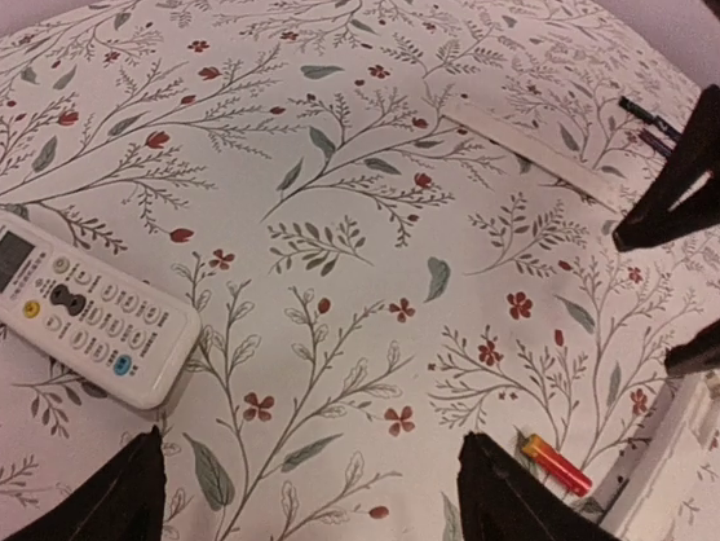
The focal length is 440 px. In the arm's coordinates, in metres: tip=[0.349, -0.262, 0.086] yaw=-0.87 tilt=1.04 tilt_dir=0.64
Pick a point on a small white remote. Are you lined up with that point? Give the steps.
Small white remote: pixel (109, 325)
Spot straight below the gripper: (290, 475)
Offset right in the image ≈ -0.078 m
Offset up in the image ≈ 0.054 m
Image right, in the arm's axes = (cos(yaw), sin(yaw)) = (cos(-0.87), sin(-0.87)) = (0.645, -0.764)
Image up, in the arm's axes = (-sin(yaw), cos(yaw)) = (0.764, 0.645)
Move = offset right * image right + offset up * image up = -0.078 * (0.645, -0.764) + 0.054 * (0.764, 0.645) = (-0.009, 0.094) m
Goal = tip + move = (0.349, -0.262) + (-0.009, 0.094) = (0.340, -0.168) m
Distance to move = sqrt((-0.009)^2 + 0.094^2) = 0.094 m
Lined up (within 0.02 m)? 0.094 >= 0.02, so no
